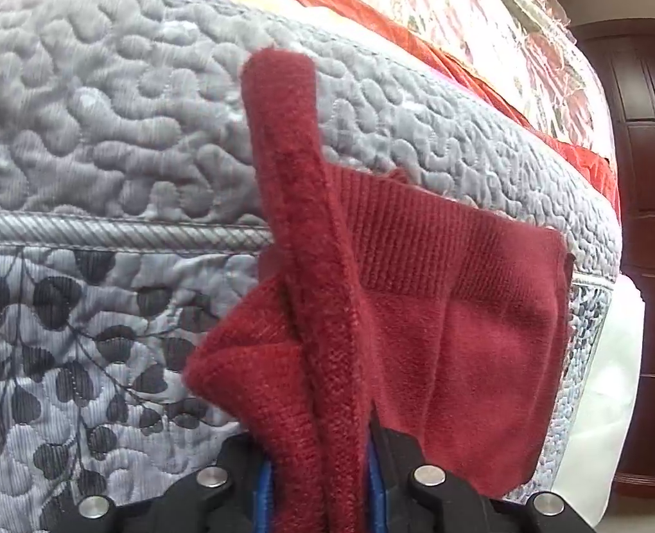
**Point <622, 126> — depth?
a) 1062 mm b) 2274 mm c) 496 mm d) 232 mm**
a)

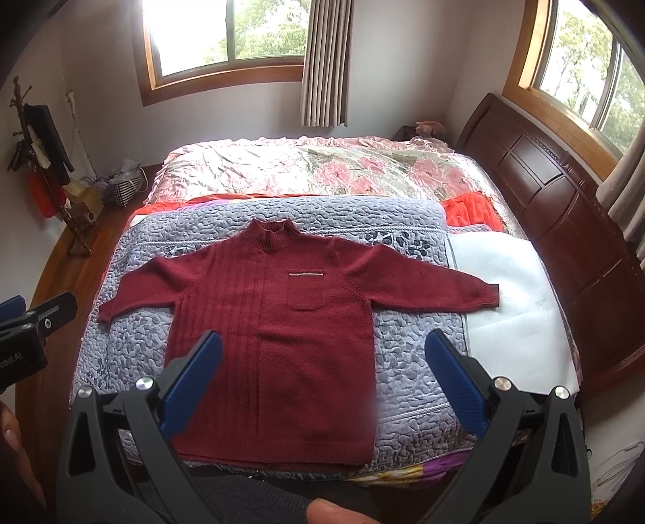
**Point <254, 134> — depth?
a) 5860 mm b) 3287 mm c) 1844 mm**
c)

